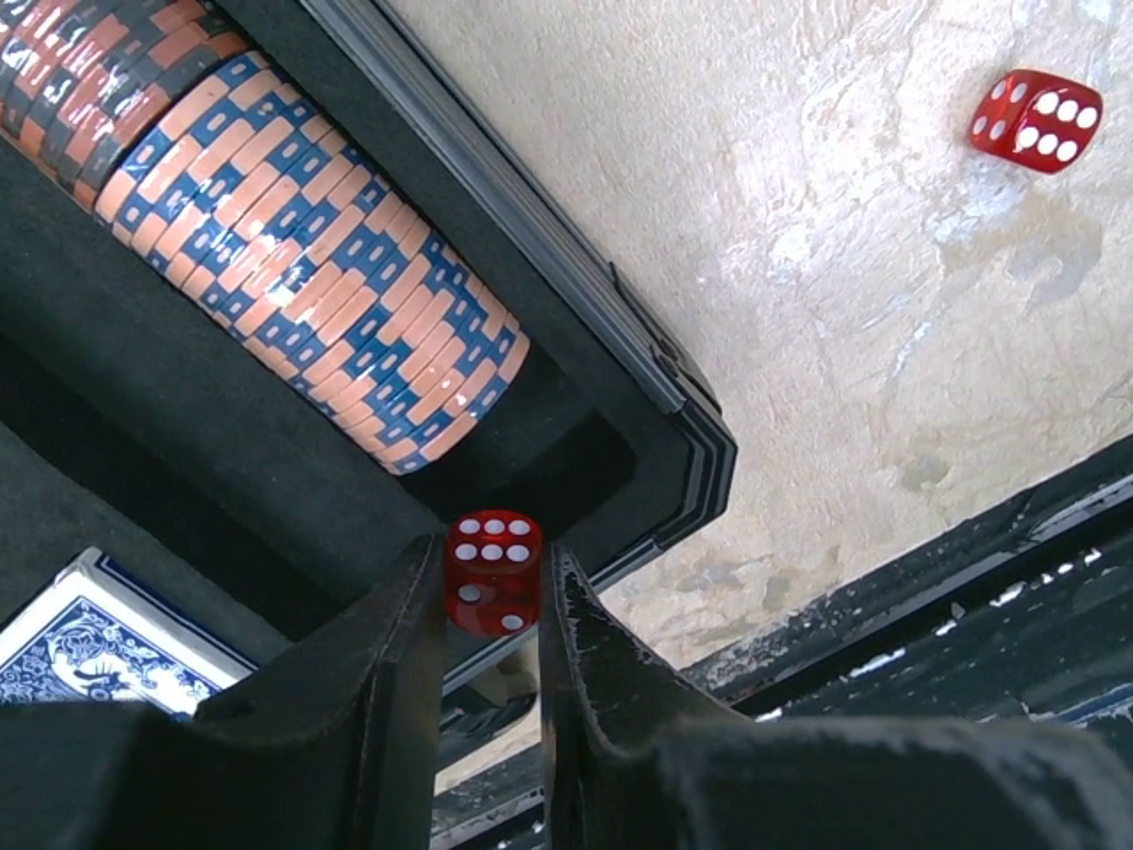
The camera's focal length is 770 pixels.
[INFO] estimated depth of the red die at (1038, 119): 15.7 cm
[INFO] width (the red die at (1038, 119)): 2.3 cm
